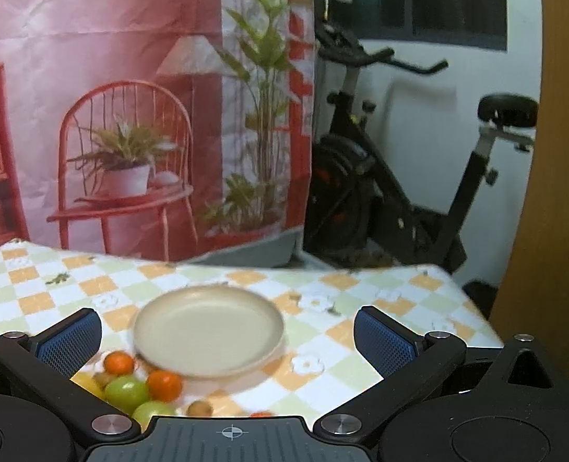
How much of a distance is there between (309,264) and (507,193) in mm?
862

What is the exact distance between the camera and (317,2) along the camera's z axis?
64.82 inches

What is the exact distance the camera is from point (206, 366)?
1.451 feet

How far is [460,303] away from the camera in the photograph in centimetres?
59.6

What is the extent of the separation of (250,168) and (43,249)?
0.789 meters

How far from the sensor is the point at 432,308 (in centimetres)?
58.4

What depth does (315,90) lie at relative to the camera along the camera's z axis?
1.473 metres

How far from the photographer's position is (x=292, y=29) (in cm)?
125.1

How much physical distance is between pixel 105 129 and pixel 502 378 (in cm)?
107.7

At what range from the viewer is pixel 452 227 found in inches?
47.51

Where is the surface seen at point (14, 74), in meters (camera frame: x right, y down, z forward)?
(-0.651, -0.388, 0.734)

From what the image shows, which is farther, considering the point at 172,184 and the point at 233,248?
the point at 233,248

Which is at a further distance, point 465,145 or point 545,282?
point 465,145

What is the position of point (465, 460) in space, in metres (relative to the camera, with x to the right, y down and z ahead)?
(0.029, 0.035, 0.048)

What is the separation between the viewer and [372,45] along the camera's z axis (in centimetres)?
158.5

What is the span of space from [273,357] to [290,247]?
1149 mm

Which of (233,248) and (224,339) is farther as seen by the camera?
(233,248)

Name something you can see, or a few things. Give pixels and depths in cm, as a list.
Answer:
- cream plate (209, 331): 50.5 cm
- exercise bike (391, 178): 136.8 cm
- checked tablecloth (350, 292): 62.5 cm
- small brown fruit (200, 407): 36.0 cm
